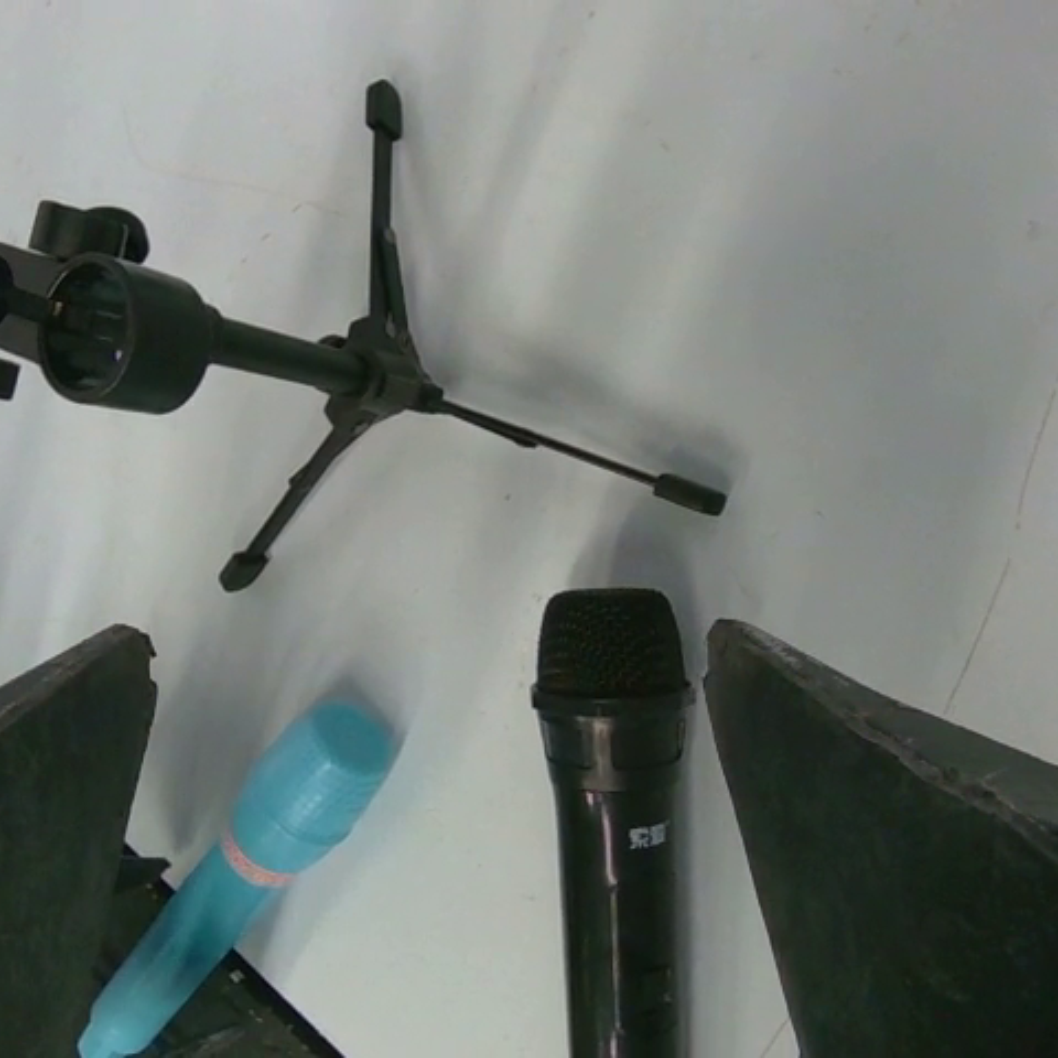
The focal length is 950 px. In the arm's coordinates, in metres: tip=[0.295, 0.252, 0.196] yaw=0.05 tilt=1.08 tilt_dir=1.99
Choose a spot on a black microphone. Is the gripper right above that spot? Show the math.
Black microphone: at (613, 688)
Where the gripper would land: (752, 627)
Offset right in the picture ≈ -0.028 m
Offset up in the picture ≈ -0.018 m
Picture right, in the arm's axes = (cos(yaw), sin(yaw)) = (cos(0.05), sin(0.05)) = (0.999, 0.050)
Picture up, in the arm's axes = (-sin(yaw), cos(yaw)) = (-0.050, 0.999)
Move = offset right × picture right + offset up × picture up = -0.028 × (0.999, 0.050) + (-0.018) × (-0.050, 0.999) = (-0.027, -0.019) m
Target = tip + move = (0.295, 0.252) + (-0.027, -0.019) = (0.268, 0.233) m
Length of the move = √((-0.027)² + (-0.019)²) = 0.033 m
Lined up (within 0.02 m)? 0.033 ≥ 0.02, so no
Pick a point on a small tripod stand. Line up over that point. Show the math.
Small tripod stand: at (62, 303)
Where the gripper would land: (752, 627)
Offset right in the picture ≈ -0.075 m
Offset up in the picture ≈ 0.064 m
Picture right, in the arm's axes = (cos(yaw), sin(yaw)) = (cos(0.05), sin(0.05)) = (0.999, 0.050)
Picture up, in the arm's axes = (-sin(yaw), cos(yaw)) = (-0.050, 0.999)
Move = offset right × picture right + offset up × picture up = -0.075 × (0.999, 0.050) + 0.064 × (-0.050, 0.999) = (-0.078, 0.060) m
Target = tip + move = (0.295, 0.252) + (-0.078, 0.060) = (0.217, 0.312) m
Length of the move = √((-0.078)² + 0.060²) = 0.098 m
Lined up to begin with (within 0.02 m)? 0.098 ≥ 0.02, so no
